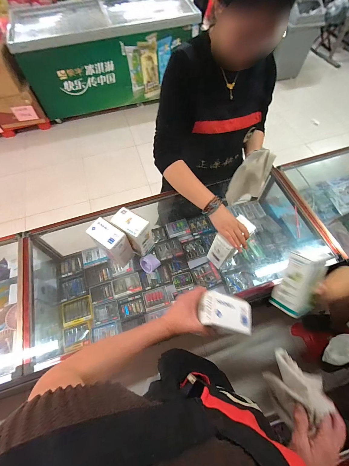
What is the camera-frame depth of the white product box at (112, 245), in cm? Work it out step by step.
Opposite edges: (94, 221), (130, 260)
True size parallel to the image plane ~ 19.1 cm
Apparent size = sqrt((130 - 94)**2 + (260 - 221)**2) = 53 px
Focal length ~ 220 px
Depth = focal length * true size / apparent size = 220 * 19.1 / 53 = 79.3 cm
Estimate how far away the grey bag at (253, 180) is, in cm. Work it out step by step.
Opposite edges: (263, 147), (236, 204)
True size parallel to the image plane ~ 23.5 cm
Apparent size = sqrt((263 - 236)**2 + (204 - 147)**2) = 63 px
Depth = focal length * true size / apparent size = 220 * 23.5 / 63 = 82.1 cm
